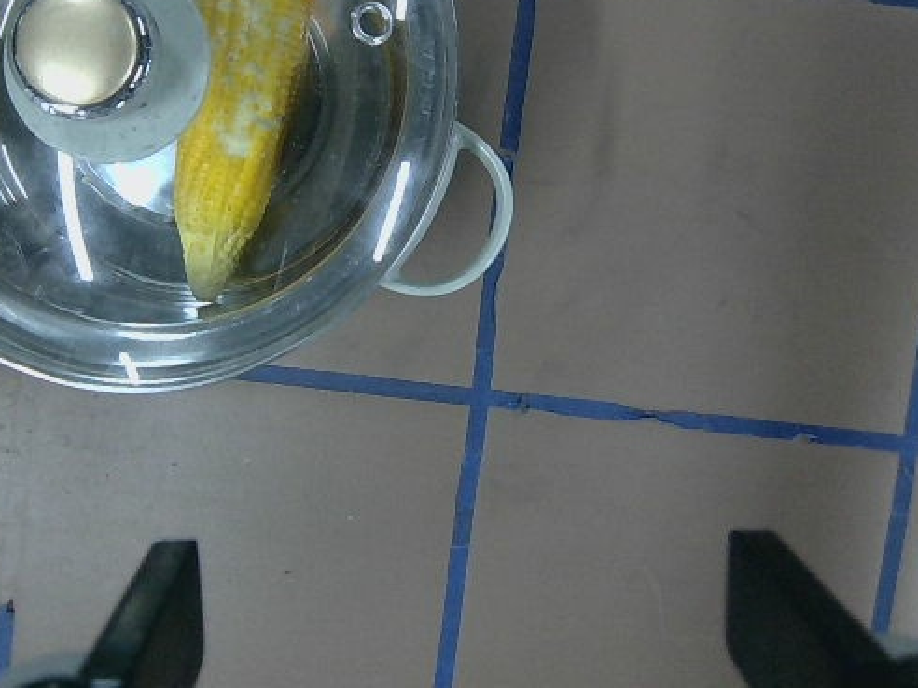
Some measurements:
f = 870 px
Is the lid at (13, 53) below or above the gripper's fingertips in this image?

above

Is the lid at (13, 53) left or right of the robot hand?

left

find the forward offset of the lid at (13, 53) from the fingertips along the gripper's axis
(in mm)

123 mm

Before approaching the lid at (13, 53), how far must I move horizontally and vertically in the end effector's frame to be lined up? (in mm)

left 131 mm and up 103 mm

